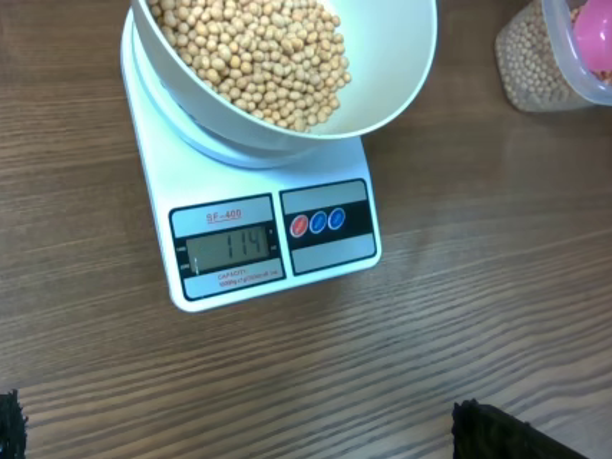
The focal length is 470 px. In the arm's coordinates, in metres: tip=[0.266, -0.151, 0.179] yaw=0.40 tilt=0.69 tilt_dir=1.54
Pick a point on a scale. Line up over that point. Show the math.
Scale: pixel (267, 215)
Where the gripper would land: (140, 365)
Error right in the image ≈ 0.071 m
Error up in the image ≈ 0.094 m
Image right, in the arm's axes = (cos(yaw), sin(yaw)) = (cos(0.40), sin(0.40)) = (0.921, 0.389)
Image up, in the arm's axes = (-sin(yaw), cos(yaw)) = (-0.389, 0.921)
Move = error right × image right + error up × image up = 0.071 × (0.921, 0.389) + 0.094 × (-0.389, 0.921) = (0.029, 0.114) m
New position = tip + move = (0.266, -0.151) + (0.029, 0.114) = (0.295, -0.037) m
Distance to move = √(0.029² + 0.114²) = 0.118 m
Already lined up (within 0.02 m)? 0.118 ≥ 0.02, so no
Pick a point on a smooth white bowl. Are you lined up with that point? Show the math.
Smooth white bowl: pixel (387, 29)
Where the gripper would land: (140, 365)
Error right in the image ≈ 0.125 m
Error up in the image ≈ 0.201 m
Image right, in the arm's axes = (cos(yaw), sin(yaw)) = (cos(0.40), sin(0.40)) = (0.921, 0.389)
Image up, in the arm's axes = (-sin(yaw), cos(yaw)) = (-0.389, 0.921)
Move = error right × image right + error up × image up = 0.125 × (0.921, 0.389) + 0.201 × (-0.389, 0.921) = (0.037, 0.234) m
New position = tip + move = (0.266, -0.151) + (0.037, 0.234) = (0.303, 0.083) m
Distance to move = √(0.037² + 0.234²) = 0.237 m
Lined up (within 0.02 m)? 0.237 ≥ 0.02, so no
